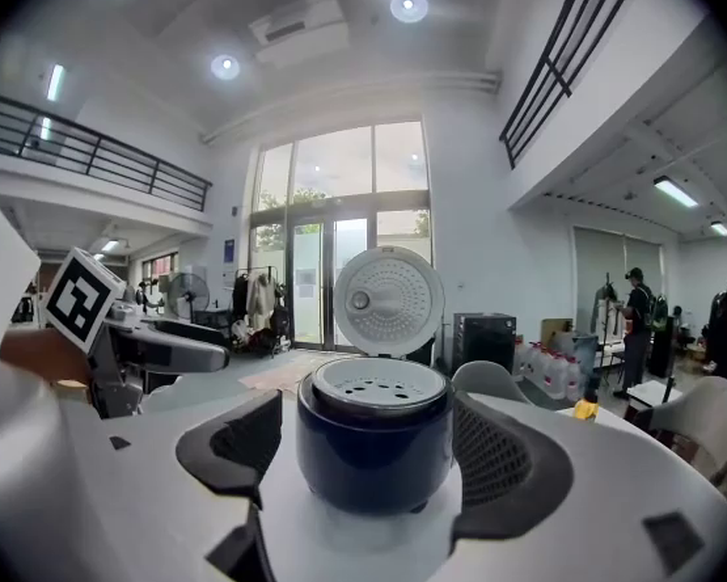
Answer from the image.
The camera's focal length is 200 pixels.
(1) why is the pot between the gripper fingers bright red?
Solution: it's not red, it's dark blue
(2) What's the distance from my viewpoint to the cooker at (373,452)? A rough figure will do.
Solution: Looks like 1 ft.
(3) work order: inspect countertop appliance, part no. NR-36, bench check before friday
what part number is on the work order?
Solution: NR-36
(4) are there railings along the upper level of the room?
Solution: yes, there are dark railings up on both sides.
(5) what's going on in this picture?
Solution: a gripper is around a small kitchen appliance with its lid up, on a pale table in a tall, bright room with big windows, clothes racks and a person standing off to the right.
